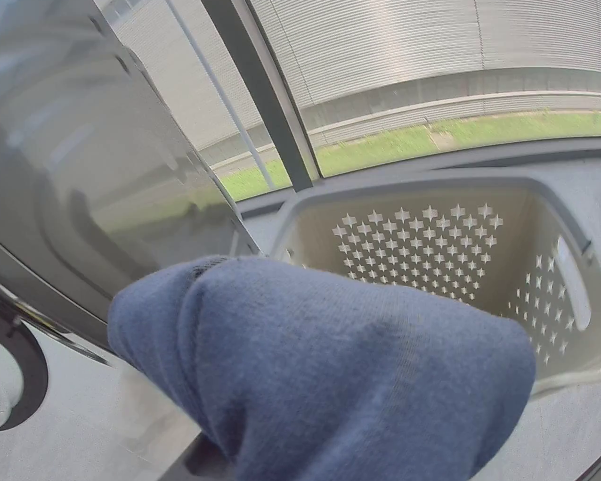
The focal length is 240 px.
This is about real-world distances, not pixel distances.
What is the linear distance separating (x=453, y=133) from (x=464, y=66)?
23.3 centimetres

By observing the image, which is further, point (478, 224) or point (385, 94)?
point (385, 94)

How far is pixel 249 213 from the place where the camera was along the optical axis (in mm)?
1021

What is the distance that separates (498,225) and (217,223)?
48.7 cm

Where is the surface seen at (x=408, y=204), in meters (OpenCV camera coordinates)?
(0.151, -0.051, 0.331)

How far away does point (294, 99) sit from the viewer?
2.384ft

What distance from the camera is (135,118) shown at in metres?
0.31

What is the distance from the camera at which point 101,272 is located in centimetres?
23.4

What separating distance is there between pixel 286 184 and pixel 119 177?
2.339ft

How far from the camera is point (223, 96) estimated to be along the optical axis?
2.231 feet

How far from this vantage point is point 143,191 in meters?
0.31

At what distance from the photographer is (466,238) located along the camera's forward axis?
341 mm

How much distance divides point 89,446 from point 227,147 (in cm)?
121.3

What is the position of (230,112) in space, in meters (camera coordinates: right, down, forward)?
(-0.219, -0.420, 0.726)

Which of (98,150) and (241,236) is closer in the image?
(98,150)

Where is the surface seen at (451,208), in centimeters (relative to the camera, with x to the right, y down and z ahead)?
(21.1, -4.6, 31.6)

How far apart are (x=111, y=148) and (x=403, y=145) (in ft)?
2.81

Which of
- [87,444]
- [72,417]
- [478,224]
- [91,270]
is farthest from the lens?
[72,417]

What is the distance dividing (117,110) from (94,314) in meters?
0.29

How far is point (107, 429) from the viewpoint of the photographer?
518 mm

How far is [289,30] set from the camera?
57.4 centimetres

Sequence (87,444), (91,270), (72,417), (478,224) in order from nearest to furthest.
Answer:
(91,270) → (478,224) → (87,444) → (72,417)

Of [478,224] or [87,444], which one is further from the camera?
[87,444]
